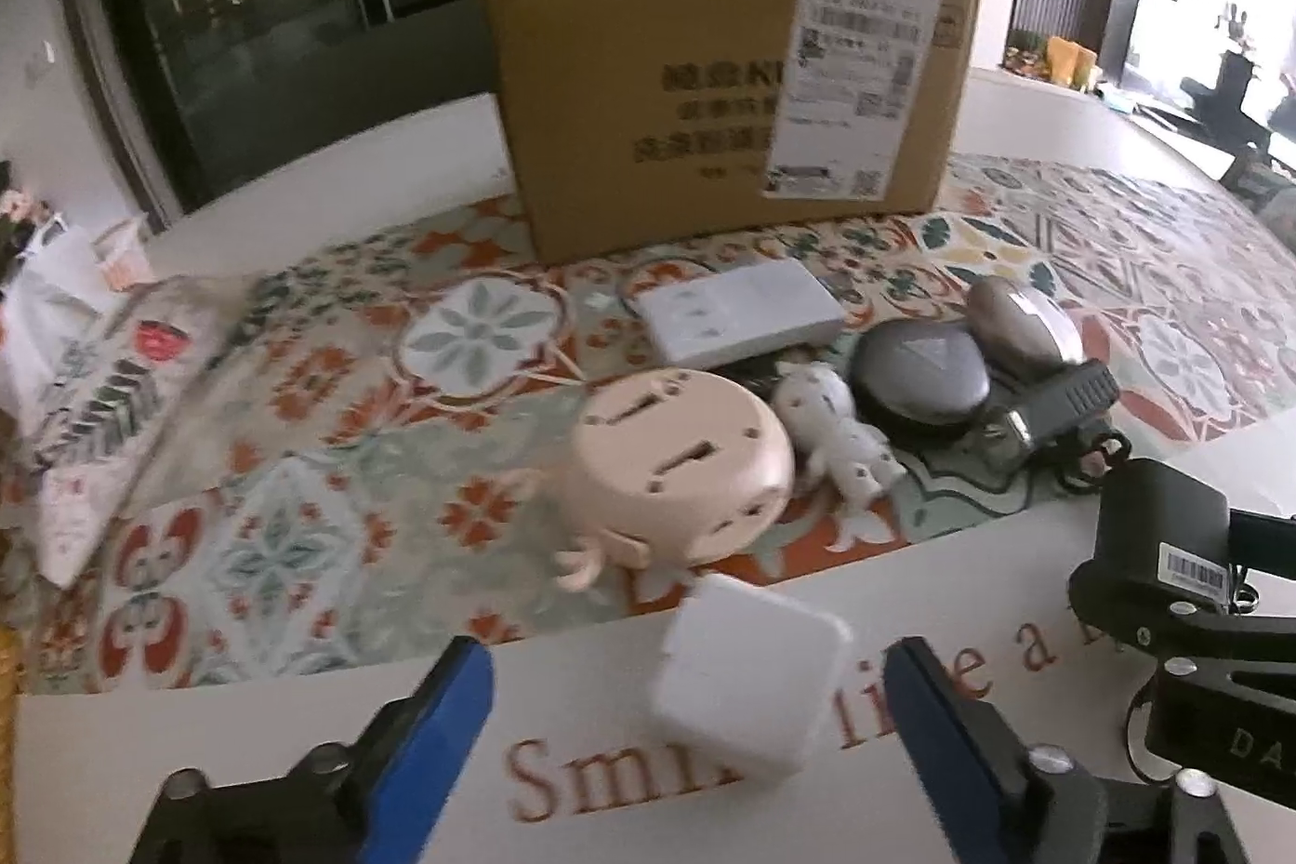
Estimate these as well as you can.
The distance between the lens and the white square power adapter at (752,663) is 13.3 cm.
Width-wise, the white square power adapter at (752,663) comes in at 4.3 cm.
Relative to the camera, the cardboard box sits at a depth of 20.3 cm.
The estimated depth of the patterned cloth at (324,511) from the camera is 19.6 cm.
